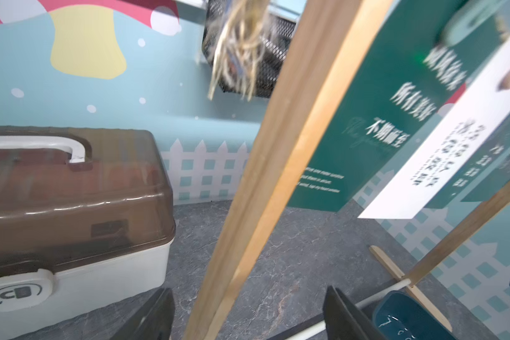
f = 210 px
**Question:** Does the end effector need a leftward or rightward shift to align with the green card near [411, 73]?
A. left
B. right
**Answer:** B

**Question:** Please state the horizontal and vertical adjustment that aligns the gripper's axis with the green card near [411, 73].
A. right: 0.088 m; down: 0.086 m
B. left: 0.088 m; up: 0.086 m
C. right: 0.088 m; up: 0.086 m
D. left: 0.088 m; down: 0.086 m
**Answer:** C

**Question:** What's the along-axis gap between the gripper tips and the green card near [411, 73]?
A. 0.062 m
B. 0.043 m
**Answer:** A

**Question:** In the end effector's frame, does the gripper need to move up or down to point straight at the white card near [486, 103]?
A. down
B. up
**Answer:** B

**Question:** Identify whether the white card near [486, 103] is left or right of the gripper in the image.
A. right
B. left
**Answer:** A

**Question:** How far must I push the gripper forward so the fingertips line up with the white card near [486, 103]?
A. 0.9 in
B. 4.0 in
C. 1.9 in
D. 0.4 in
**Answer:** B

